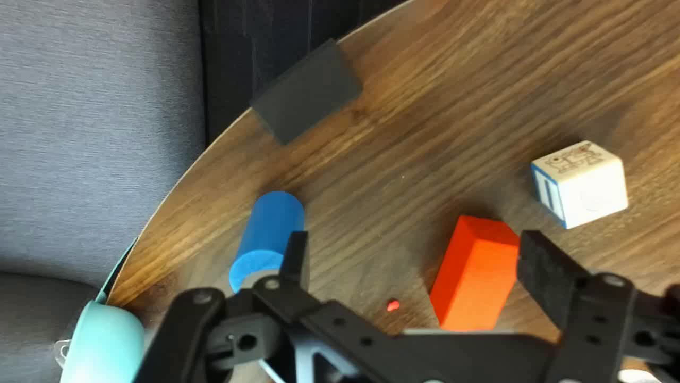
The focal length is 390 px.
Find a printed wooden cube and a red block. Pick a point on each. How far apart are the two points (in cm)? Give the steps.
Printed wooden cube: at (582, 183), depth ≈ 18.6 cm
Red block: at (476, 273), depth ≈ 20.4 cm
Difference across the image ≈ 6.4 cm
Depth difference = 20.4 − 18.6 = 1.8 cm
Total distance = √(difference across the image² + depth difference²) = √(6.4² + 1.8²) = 6.6 cm
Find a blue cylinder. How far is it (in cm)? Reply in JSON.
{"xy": [271, 229], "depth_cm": 18.1}
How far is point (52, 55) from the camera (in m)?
0.50
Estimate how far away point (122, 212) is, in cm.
58.7
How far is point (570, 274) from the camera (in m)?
0.13
